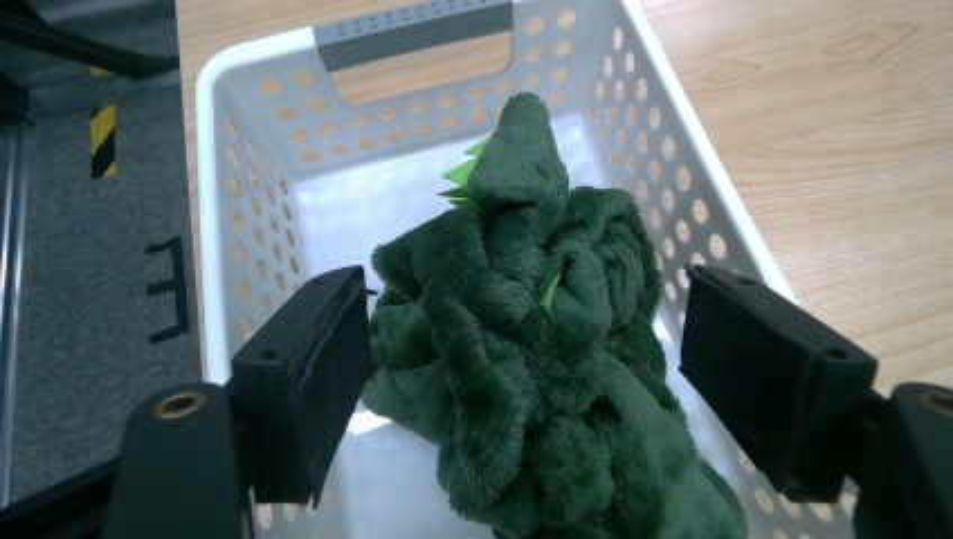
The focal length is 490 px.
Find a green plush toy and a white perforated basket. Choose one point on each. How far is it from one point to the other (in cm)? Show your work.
Green plush toy: at (540, 380), depth ≈ 12.4 cm
White perforated basket: at (720, 212), depth ≈ 16.0 cm
Gap across the image ≈ 7.9 cm
Depth gap = 16.0 - 12.4 = 3.6 cm
Total distance = √(gap across the image² + depth gap²) = √(7.9² + 3.6²) = 8.7 cm
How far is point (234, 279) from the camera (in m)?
0.160
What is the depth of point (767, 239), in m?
0.232
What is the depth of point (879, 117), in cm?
25.5
